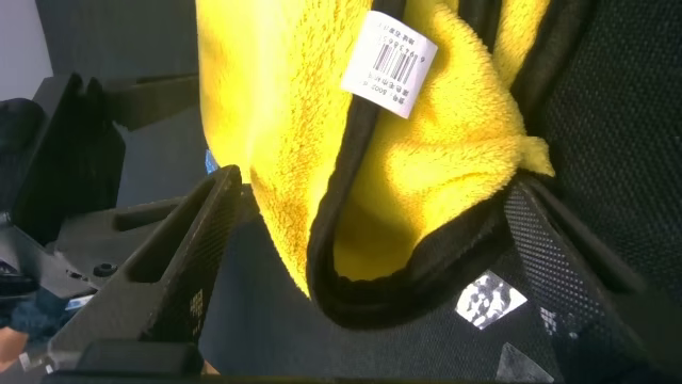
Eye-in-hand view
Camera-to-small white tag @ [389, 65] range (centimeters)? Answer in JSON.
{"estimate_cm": 9.6}

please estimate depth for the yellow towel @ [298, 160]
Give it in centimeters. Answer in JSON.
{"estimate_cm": 11.0}

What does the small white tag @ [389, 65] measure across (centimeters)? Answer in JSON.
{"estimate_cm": 2.1}

